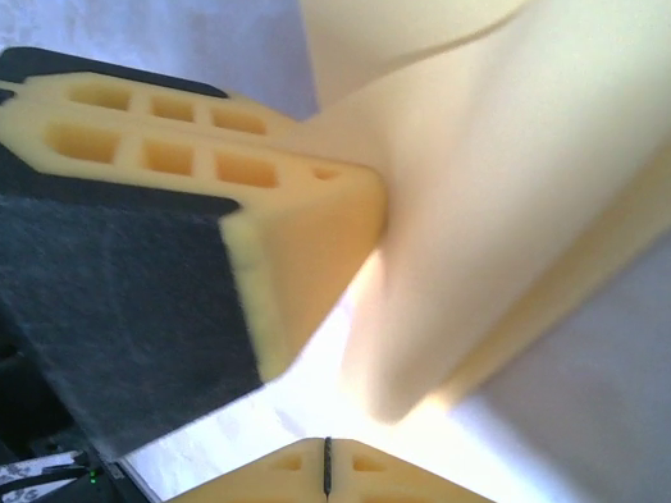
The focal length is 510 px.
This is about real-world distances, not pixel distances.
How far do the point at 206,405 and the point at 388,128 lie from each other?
6.2 cm

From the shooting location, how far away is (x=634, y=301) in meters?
0.073

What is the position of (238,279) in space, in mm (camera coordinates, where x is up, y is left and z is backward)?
(-4, 14, -73)

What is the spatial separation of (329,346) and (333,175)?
0.184 feet

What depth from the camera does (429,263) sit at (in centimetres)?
10.0

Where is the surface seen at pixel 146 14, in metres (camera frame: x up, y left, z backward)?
(0.075, 0.060, -0.162)

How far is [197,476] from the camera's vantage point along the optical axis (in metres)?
0.240

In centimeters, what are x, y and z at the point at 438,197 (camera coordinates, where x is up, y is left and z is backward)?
(1.0, -1.9, -9.5)

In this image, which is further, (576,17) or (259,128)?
(259,128)

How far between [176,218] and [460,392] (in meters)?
0.068

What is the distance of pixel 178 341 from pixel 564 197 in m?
0.063

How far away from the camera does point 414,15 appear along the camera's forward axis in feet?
0.294

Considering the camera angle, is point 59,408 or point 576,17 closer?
point 576,17

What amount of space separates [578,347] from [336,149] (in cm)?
6.0

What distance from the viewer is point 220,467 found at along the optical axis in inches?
8.36

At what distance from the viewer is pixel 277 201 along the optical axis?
7.5cm

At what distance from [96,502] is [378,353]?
1.102ft

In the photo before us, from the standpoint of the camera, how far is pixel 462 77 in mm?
85

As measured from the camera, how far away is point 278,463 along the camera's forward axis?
78 millimetres

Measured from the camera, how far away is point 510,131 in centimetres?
8.1

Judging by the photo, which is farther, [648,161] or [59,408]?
[59,408]
